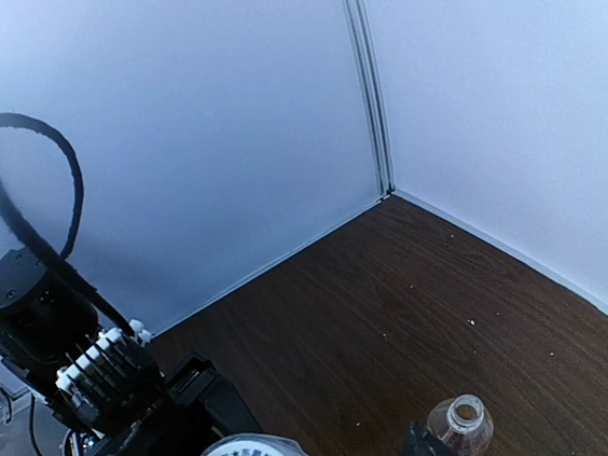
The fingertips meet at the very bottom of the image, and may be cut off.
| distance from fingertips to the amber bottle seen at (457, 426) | 23.1 cm |
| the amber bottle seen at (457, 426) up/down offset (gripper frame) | down 13.7 cm |
